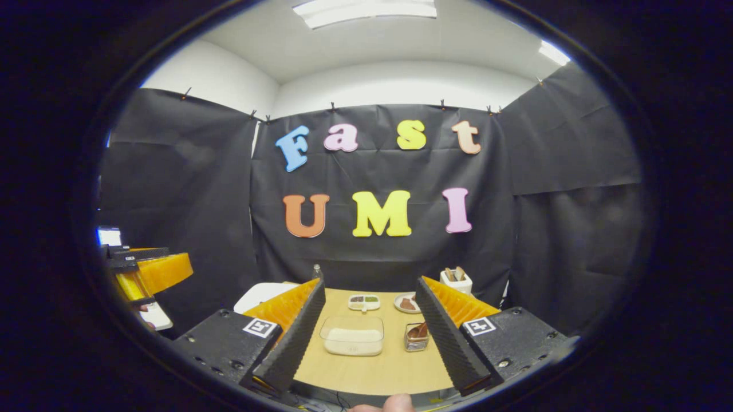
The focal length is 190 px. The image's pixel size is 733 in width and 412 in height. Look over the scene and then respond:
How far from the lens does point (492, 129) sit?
3.555ft

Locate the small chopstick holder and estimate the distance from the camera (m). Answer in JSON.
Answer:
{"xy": [416, 337], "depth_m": 0.435}

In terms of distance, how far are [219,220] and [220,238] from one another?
141 mm

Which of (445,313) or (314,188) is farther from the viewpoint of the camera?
(314,188)

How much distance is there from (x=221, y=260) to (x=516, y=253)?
202.1 cm

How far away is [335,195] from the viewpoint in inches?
45.42

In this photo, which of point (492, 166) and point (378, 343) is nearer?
point (378, 343)

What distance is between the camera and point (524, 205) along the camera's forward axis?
2.875 ft

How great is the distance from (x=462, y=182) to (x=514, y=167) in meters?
0.455

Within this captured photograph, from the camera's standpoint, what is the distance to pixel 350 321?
0.643m

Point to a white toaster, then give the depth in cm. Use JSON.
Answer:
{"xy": [455, 280], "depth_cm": 75.3}

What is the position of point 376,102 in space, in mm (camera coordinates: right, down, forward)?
(71, -964, 1243)

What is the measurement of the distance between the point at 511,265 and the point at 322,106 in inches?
78.15

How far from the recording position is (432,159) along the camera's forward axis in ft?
3.739

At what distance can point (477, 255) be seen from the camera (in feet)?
3.351

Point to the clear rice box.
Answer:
(352, 336)

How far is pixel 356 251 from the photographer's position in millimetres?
1099

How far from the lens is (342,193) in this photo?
1.158 meters

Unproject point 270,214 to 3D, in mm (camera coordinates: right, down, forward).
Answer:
(-653, 40, 1111)

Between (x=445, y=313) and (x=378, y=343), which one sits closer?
(x=445, y=313)
